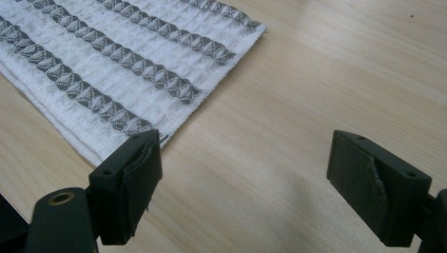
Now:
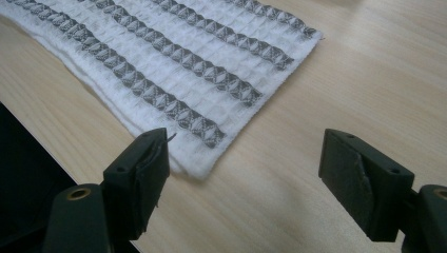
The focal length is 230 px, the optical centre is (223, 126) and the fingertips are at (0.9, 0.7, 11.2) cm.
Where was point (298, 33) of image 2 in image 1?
[241, 26]
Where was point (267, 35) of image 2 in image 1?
[209, 30]
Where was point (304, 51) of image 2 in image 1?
[246, 44]
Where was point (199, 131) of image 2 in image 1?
[134, 132]
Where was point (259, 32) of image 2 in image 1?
[202, 27]
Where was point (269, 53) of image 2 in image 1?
[210, 48]
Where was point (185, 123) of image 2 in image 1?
[119, 125]
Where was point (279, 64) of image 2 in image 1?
[220, 59]
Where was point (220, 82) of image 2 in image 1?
[159, 81]
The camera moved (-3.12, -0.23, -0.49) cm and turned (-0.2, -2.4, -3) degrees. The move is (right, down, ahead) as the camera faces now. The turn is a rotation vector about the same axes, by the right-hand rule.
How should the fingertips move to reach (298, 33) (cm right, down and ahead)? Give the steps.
Match in image 1: (241, 26)
Lens distortion: small
Without the rotation = (241, 26) rotated by (0.2, 2.4, 3) degrees = (256, 26)
Parallax in x = 256 - 298 = -42 px
Pixels from centre = 256 - 223 = 33 px
Depth = (focal length * move right - pixels from centre * move ahead) / parallax = (230 * (-3.12) - 33 * (-0.49)) / (-42) = (-717.6 - (-16.17)) / (-42) = -701.43 / (-42) = 16.7 cm
Right of the camera = (x - centre x) * depth / focal length = (298 - 223) * 16.7 / 230 = 5.4 cm
Down from the camera = (y - centre y) * depth / focal length = (33 - 126) * 16.7 / 230 = -6.8 cm
From the fingertips = (right, down, depth) - fingertips = (5.4, -6.8, 16.7) - (0.9, 0.7, 11.2) = (4.5, -7.5, 5.5) cm
Between the fingers? no
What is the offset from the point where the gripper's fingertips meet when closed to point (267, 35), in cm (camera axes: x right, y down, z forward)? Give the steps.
Match in image 1: (209, 30)
Lens distortion: small
Without the rotation = (209, 30) rotated by (0.2, 2.4, 3) degrees = (224, 29)
Parallax in x = 224 - 267 = -43 px
Pixels from centre = 224 - 223 = 1 px
Depth = (focal length * move right - pixels from centre * move ahead) / parallax = (230 * (-3.12) - 1 * (-0.49)) / (-43) = (-717.6 - (-0.49)) / (-43) = -717.11 / (-43) = 16.7 cm
Right of the camera = (x - centre x) * depth / focal length = (267 - 223) * 16.7 / 230 = 3.2 cm
Down from the camera = (y - centre y) * depth / focal length = (35 - 126) * 16.7 / 230 = -6.6 cm
From the fingertips = (right, down, depth) - fingertips = (3.2, -6.6, 16.7) - (0.9, 0.7, 11.2) = (2.3, -7.3, 5.5) cm
Between the fingers? no
